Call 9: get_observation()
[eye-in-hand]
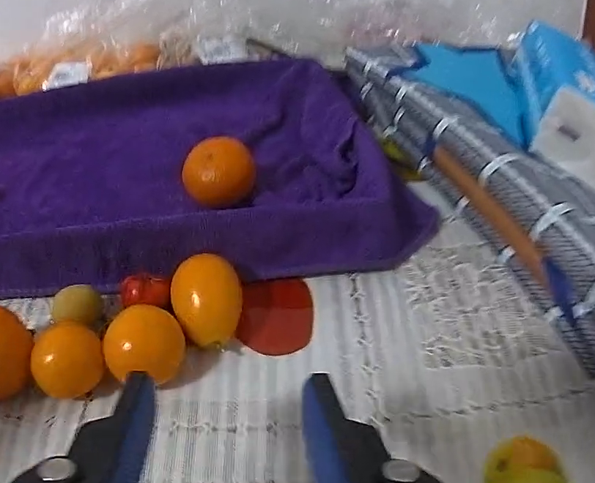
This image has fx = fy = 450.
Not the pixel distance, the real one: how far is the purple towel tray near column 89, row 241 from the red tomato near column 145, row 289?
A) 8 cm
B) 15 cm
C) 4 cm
C
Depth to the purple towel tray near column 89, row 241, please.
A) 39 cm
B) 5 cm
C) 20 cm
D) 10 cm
C
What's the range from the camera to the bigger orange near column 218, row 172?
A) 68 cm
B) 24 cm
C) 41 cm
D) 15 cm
B
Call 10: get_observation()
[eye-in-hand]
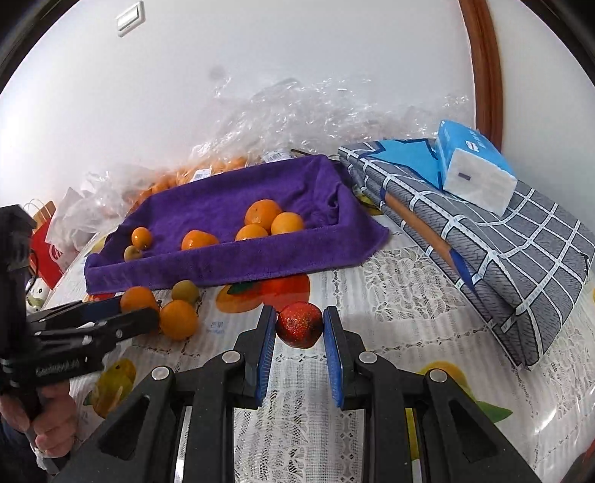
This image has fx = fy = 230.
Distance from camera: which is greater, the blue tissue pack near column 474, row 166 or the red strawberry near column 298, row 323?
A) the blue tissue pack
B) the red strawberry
A
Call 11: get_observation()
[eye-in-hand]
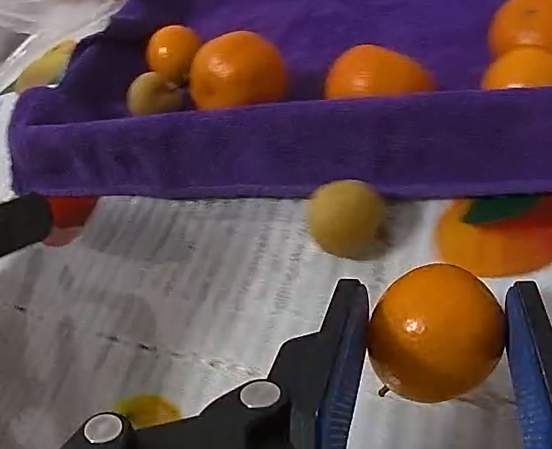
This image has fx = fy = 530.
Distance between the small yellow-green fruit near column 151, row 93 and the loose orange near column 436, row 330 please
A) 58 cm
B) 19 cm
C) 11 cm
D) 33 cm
B
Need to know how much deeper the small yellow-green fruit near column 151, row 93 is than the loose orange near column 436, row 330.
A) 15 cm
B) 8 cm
A
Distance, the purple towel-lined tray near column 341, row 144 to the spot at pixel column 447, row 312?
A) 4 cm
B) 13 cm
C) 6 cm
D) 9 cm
D
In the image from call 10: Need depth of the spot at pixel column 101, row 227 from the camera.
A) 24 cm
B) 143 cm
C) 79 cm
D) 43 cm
D
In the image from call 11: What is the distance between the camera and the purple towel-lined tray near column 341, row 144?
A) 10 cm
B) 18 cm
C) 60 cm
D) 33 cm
B
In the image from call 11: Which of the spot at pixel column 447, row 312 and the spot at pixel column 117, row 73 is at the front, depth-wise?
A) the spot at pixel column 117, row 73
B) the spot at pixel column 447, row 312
B
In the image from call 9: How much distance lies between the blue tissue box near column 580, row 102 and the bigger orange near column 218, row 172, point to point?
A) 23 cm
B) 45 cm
A
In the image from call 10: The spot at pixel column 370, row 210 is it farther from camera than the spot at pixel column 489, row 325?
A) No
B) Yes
B
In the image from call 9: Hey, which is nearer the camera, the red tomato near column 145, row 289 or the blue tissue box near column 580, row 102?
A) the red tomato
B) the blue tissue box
A
